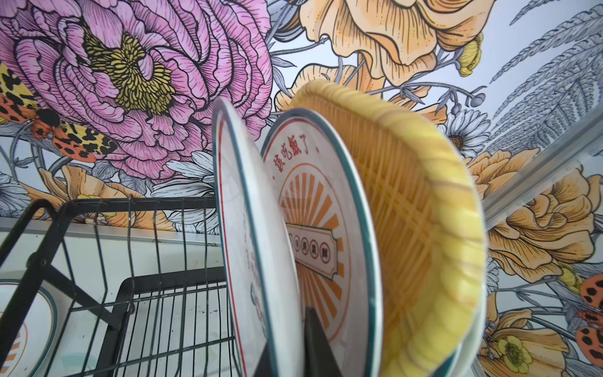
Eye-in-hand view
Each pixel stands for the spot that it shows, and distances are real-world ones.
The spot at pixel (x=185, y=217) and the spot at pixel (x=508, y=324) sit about 73.4 centimeters from each other.
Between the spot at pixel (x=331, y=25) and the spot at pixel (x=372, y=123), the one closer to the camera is the spot at pixel (x=372, y=123).
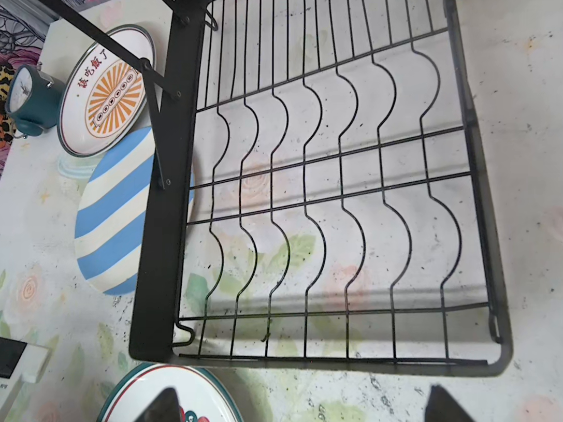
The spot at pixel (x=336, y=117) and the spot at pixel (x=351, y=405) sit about 23.4 centimeters from each other.
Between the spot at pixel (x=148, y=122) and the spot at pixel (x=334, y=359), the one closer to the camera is the spot at pixel (x=334, y=359).
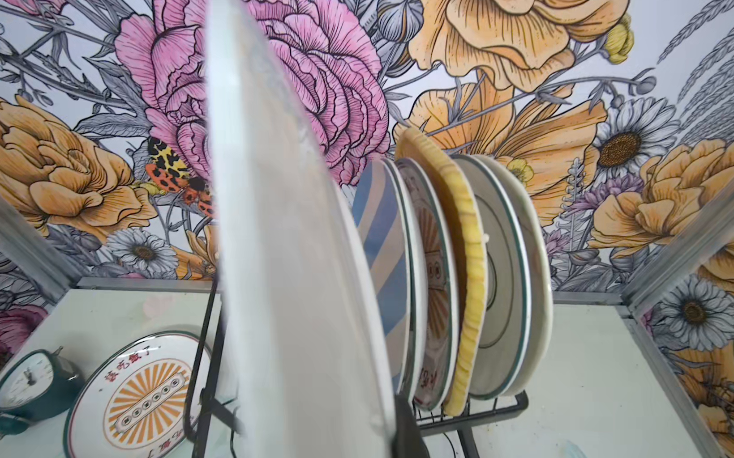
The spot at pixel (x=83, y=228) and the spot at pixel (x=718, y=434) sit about 115.4 centimeters from each other.
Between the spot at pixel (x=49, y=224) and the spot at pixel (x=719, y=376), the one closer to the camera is the spot at pixel (x=719, y=376).
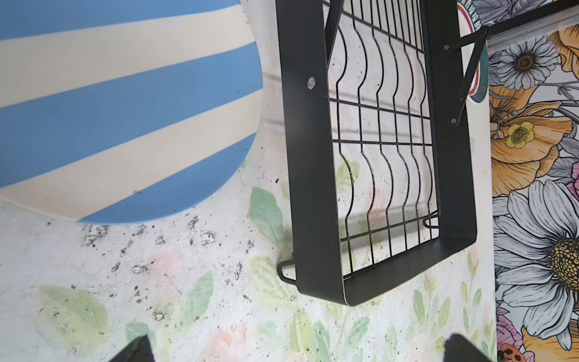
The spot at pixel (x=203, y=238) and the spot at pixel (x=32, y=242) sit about 9.4 centimeters from each other.
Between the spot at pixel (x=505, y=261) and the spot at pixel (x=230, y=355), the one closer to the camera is the spot at pixel (x=230, y=355).
